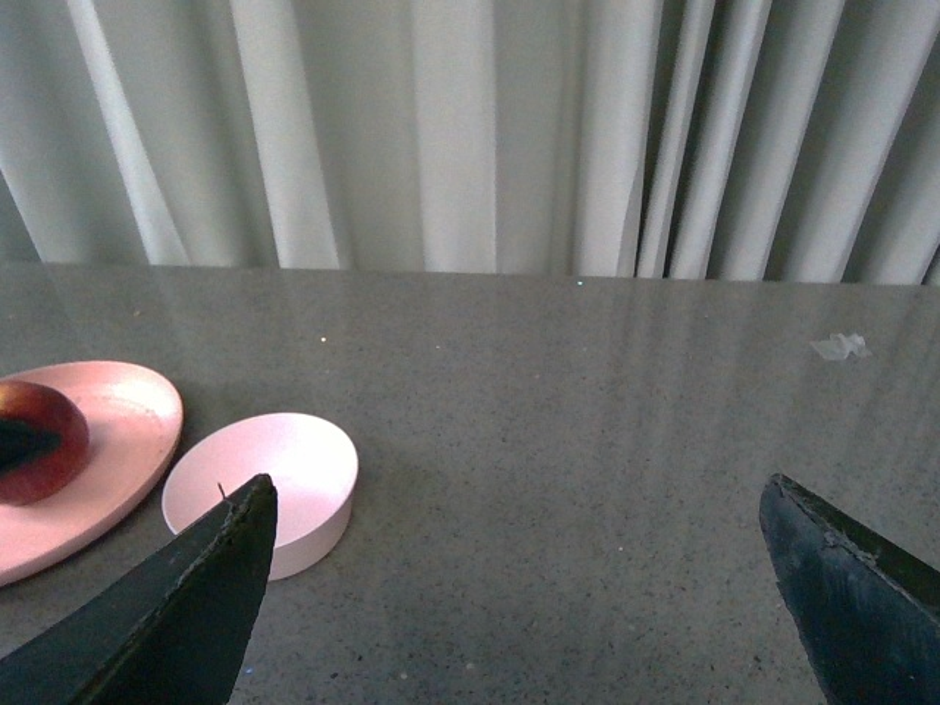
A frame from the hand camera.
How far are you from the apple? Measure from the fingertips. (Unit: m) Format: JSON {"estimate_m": 0.421}
